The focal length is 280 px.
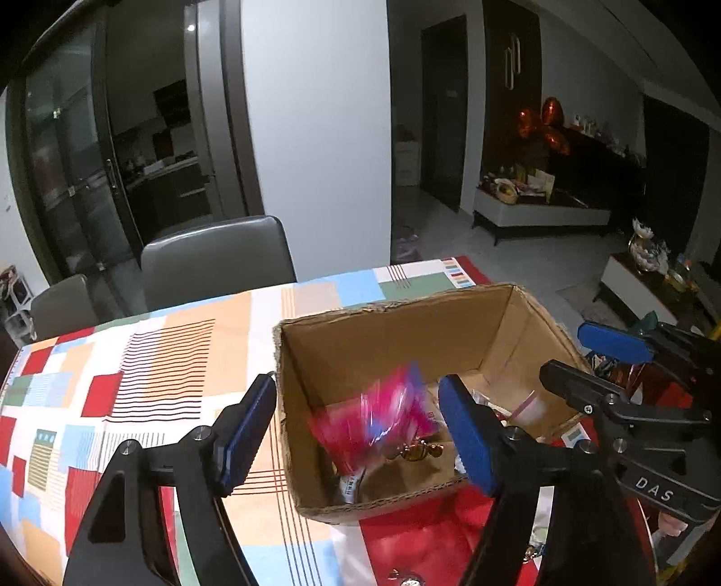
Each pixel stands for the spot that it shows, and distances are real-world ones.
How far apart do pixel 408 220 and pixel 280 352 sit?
2.488 metres

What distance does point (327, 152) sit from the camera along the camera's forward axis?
3.440 feet

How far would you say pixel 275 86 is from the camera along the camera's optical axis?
80.2cm

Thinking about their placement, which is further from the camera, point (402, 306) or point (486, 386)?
point (486, 386)

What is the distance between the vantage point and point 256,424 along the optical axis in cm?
9.2

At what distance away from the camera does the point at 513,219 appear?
1927 millimetres

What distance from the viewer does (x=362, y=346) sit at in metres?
0.253

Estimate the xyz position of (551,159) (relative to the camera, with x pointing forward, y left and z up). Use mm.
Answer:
(1817, -1793, 1355)

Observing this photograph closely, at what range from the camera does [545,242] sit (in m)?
2.161

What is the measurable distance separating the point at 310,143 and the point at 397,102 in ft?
8.600

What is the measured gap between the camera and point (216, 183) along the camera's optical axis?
1206mm

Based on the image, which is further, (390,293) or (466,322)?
(390,293)

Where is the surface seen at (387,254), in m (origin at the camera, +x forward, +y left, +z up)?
(1.465, -0.161, 0.276)

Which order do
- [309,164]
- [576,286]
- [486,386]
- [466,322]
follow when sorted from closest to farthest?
1. [466,322]
2. [486,386]
3. [309,164]
4. [576,286]

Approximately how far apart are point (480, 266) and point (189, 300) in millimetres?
1850

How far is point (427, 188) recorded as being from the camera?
10.360 feet

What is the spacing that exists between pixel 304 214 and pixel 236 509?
1190mm
